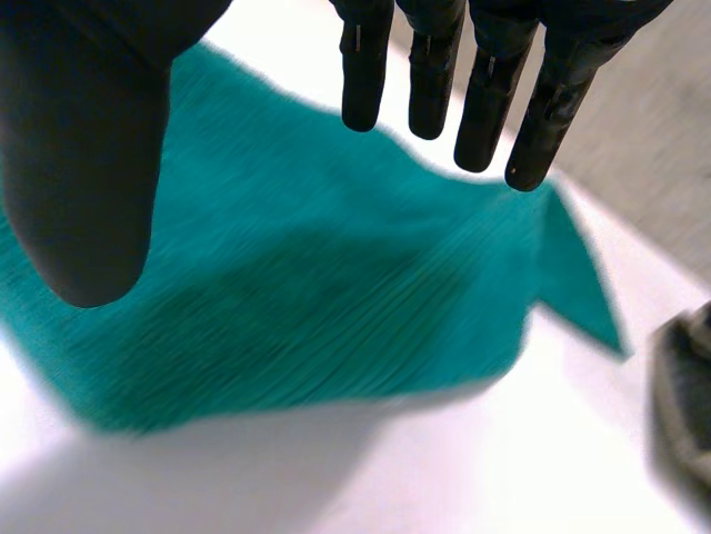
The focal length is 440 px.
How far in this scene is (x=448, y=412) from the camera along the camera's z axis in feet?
0.643

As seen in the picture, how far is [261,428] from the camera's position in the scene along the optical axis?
15.1 centimetres

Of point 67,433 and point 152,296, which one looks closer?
point 67,433

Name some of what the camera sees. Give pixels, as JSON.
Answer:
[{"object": "towel", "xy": [312, 289]}]

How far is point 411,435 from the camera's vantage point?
0.178 metres

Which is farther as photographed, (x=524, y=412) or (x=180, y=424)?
(x=524, y=412)

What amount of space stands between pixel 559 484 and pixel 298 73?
0.364m

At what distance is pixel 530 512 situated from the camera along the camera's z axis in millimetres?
179

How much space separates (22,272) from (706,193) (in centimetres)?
67.9

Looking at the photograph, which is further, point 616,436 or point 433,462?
point 616,436

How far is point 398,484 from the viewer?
0.525 feet

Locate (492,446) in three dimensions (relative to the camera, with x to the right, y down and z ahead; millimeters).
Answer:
(63, 82, 194)

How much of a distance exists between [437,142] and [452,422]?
31.6 centimetres

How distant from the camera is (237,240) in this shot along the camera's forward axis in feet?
0.679

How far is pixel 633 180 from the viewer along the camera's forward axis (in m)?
0.573

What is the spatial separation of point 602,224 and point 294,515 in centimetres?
53.3

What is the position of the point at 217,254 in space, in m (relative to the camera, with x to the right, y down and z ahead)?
(-0.060, -0.004, 0.197)

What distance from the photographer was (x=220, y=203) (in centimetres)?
22.1
